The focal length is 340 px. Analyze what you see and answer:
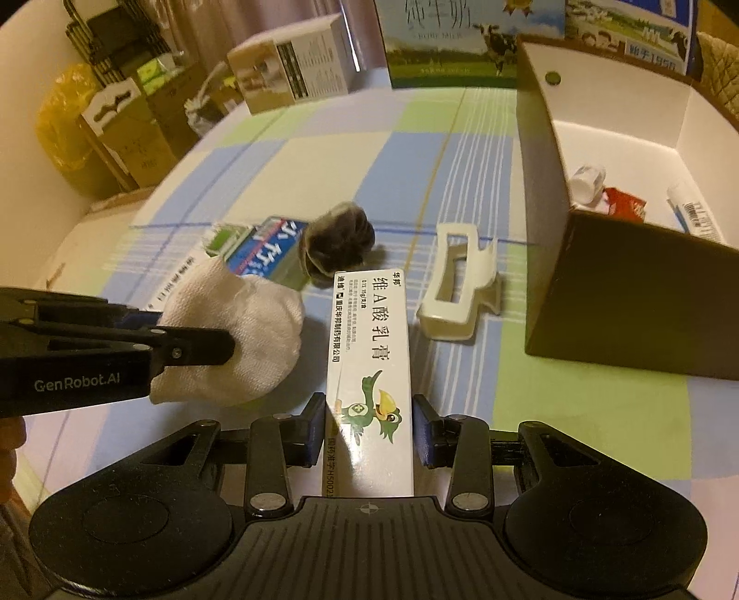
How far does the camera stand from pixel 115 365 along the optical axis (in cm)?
9.0

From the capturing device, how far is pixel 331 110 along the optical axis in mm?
447

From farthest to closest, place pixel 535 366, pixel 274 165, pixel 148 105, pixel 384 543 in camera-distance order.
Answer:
1. pixel 148 105
2. pixel 274 165
3. pixel 535 366
4. pixel 384 543

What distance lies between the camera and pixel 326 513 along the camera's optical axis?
0.055m

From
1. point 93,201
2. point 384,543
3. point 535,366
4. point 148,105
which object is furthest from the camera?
point 93,201

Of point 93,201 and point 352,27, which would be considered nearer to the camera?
point 352,27

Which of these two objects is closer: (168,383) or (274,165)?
(168,383)

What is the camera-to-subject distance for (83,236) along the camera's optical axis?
1.012m

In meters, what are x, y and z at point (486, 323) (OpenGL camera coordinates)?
(0.078, -0.003, -0.221)

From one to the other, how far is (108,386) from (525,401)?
20.6 centimetres

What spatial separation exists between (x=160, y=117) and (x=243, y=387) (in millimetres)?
1101

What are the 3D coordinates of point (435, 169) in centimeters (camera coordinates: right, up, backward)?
(6.7, 15.1, -32.0)

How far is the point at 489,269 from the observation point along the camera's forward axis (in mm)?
204

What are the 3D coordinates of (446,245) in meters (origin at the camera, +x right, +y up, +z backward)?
(0.053, 0.050, -0.228)

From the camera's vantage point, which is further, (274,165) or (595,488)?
(274,165)

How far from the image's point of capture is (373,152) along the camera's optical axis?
35.7 centimetres

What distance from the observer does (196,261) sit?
0.269 m

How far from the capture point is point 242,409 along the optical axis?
0.217m

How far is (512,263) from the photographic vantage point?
0.243 m

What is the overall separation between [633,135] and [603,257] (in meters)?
0.377

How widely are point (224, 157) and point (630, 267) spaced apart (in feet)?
1.652

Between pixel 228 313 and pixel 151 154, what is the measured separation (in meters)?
1.137

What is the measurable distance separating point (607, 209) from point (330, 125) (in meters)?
0.360
